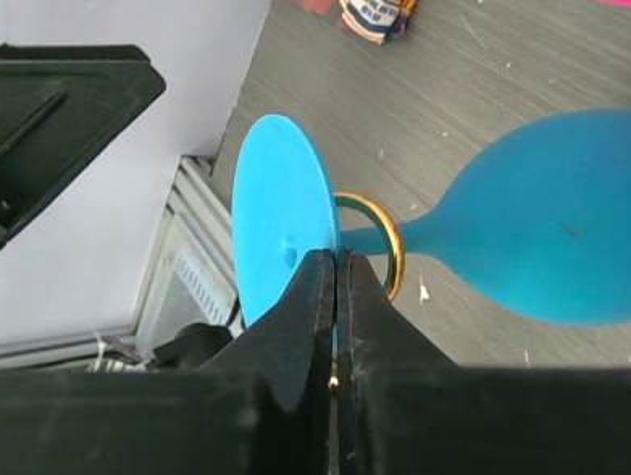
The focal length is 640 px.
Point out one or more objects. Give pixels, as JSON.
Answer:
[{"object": "blue wine glass", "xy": [573, 217]}]

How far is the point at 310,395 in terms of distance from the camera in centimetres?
7.2

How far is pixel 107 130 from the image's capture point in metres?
0.236

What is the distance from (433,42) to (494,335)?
22.8cm

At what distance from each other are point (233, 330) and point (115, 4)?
36.2 centimetres

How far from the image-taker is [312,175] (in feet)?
0.519

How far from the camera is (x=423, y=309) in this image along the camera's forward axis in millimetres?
512

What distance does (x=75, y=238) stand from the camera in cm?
78.8

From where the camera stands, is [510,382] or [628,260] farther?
[628,260]

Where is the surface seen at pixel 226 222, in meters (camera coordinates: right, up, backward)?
(-0.099, 0.018, -0.723)

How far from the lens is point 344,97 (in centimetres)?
56.4

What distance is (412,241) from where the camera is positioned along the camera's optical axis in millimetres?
175

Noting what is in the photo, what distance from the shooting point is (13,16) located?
582 millimetres

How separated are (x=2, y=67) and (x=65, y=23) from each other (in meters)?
0.442

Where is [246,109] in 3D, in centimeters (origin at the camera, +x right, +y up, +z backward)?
(-7.5, 13.9, -68.3)

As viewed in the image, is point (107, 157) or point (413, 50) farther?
point (107, 157)

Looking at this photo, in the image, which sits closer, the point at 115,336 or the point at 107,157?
the point at 107,157

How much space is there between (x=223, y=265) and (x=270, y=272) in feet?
1.827
